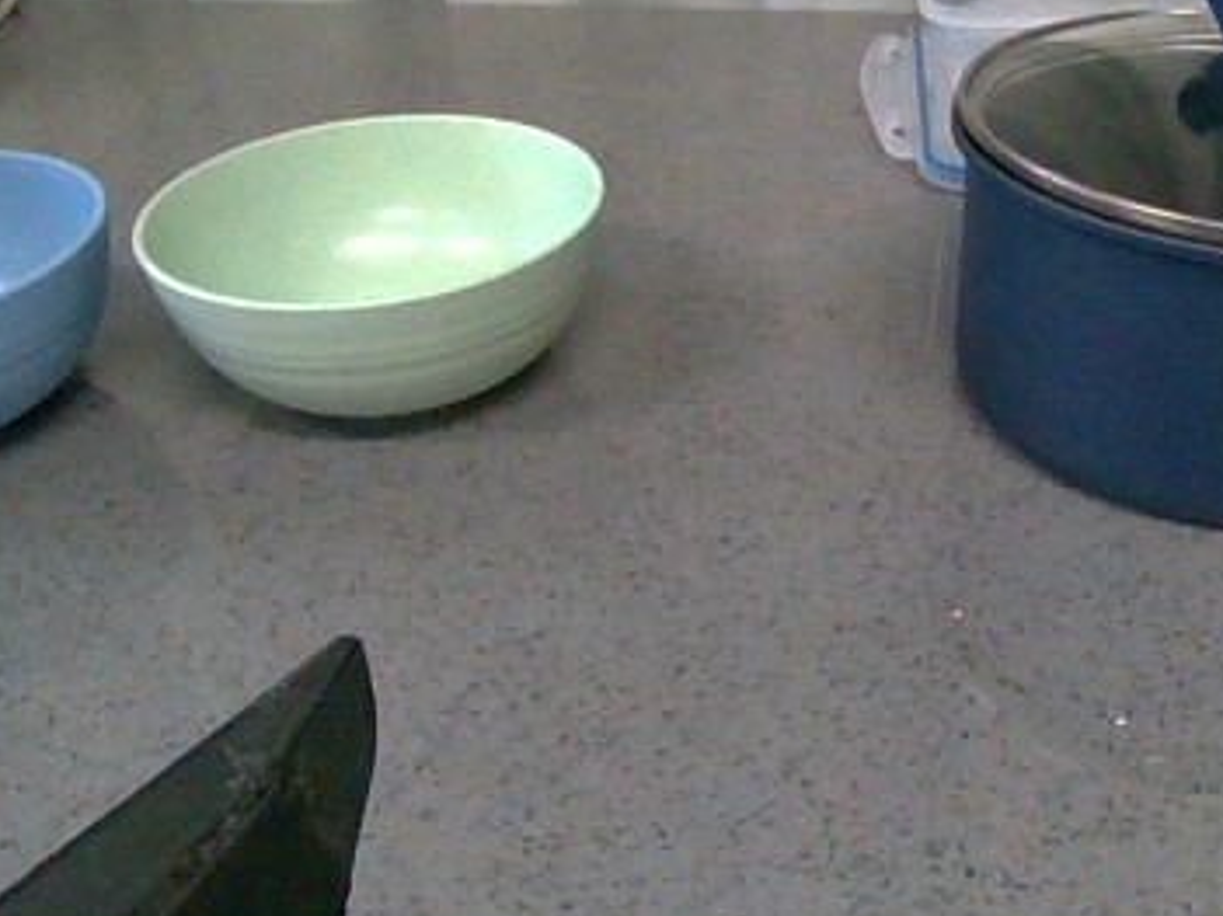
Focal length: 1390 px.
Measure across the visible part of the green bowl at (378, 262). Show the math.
Real span ≈ 12.2 cm
Edge pixels: (141, 266), (587, 266)
Apparent span = 587 - 141 = 446 px
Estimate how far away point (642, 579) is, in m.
0.343
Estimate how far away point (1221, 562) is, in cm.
34.9
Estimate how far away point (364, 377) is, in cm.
37.4
